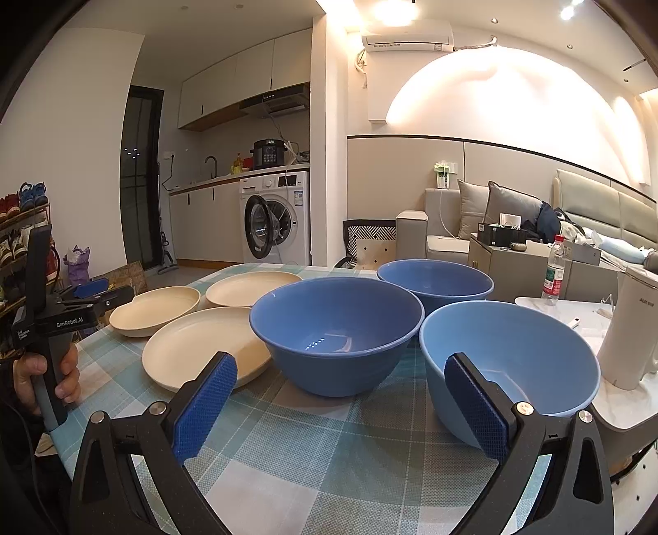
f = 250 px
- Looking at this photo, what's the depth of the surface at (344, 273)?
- About 63.1 cm.
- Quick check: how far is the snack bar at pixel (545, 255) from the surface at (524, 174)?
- No snack bar visible.
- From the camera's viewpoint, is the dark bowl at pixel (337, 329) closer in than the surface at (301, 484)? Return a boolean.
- False
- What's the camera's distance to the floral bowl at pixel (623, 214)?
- No floral bowl visible.
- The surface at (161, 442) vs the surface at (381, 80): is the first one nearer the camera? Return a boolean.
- True
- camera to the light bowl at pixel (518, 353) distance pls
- About 20.7 cm.
